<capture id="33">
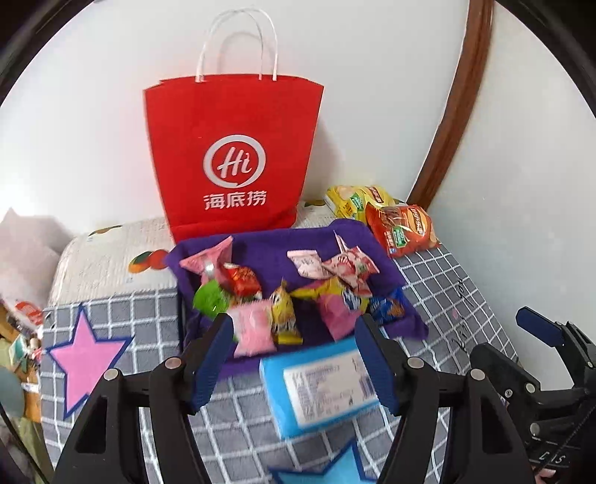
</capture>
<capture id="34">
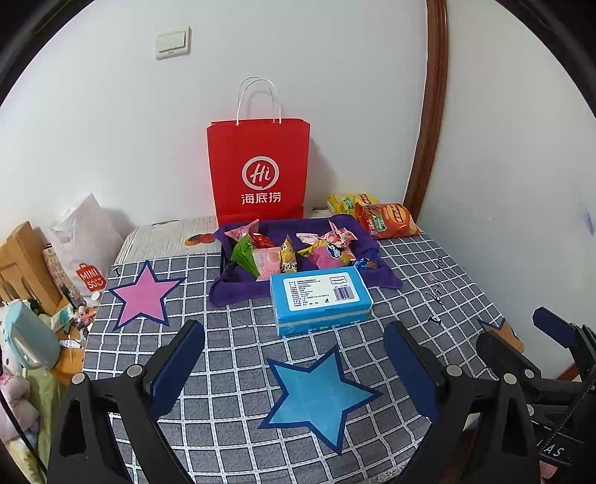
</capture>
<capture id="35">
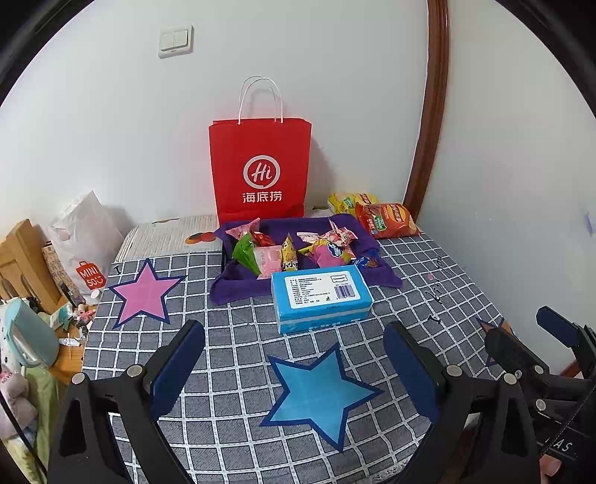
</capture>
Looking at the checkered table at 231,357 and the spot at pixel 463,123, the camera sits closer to the checkered table at 231,357.
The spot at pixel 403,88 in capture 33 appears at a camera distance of 375 millimetres.
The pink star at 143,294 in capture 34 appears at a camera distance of 395 millimetres.
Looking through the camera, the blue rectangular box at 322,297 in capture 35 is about 353 millimetres away.
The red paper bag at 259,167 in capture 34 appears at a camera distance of 485 millimetres.
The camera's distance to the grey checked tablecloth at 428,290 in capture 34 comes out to 444 millimetres.
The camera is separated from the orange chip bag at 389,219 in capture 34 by 582 millimetres.
